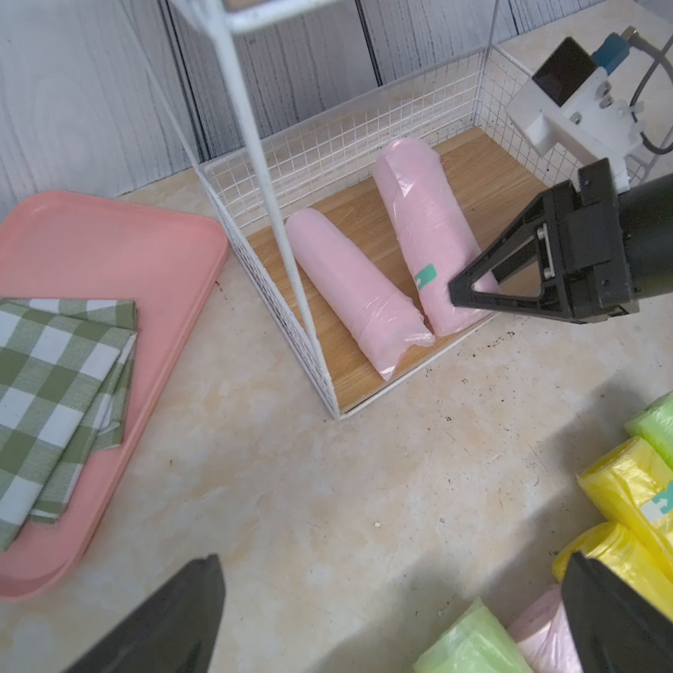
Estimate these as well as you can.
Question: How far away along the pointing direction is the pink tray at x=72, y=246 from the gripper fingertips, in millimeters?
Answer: Approximately 292mm.

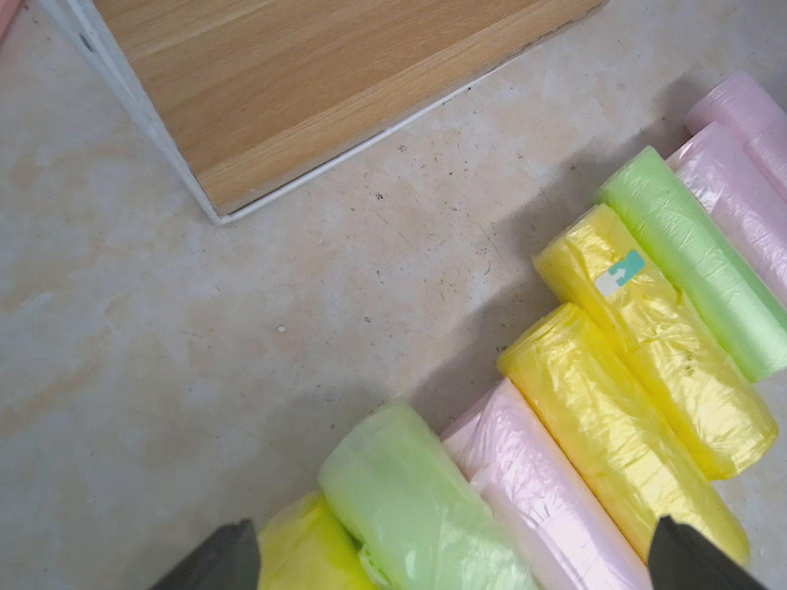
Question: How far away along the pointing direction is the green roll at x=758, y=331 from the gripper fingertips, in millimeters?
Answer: Approximately 126mm.

